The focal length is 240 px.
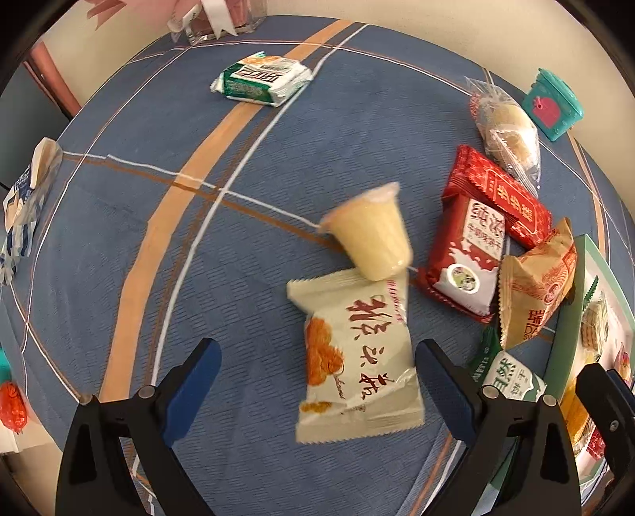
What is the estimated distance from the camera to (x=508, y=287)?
106 mm

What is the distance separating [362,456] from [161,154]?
0.846ft

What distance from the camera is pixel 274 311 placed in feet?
0.421

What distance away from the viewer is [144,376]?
0.117 meters

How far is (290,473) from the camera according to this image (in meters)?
0.106

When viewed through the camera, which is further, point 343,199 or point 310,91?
point 310,91

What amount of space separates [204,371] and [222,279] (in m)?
0.060

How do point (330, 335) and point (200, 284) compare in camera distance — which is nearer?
point (330, 335)

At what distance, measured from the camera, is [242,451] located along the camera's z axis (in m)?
0.109

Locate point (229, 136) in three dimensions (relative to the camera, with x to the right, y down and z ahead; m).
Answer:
(-0.065, -0.103, 0.156)

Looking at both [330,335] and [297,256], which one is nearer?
[330,335]

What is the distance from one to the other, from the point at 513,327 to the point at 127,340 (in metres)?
0.245

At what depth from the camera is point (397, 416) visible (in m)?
0.097

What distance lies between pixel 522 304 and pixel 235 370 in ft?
0.548

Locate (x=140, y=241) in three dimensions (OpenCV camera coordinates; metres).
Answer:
(-0.122, -0.022, 0.136)

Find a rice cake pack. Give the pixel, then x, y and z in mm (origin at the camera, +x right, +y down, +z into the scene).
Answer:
[357, 357], at (18, 38, 103)

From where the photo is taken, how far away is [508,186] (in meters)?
0.140

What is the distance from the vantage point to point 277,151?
15.2cm
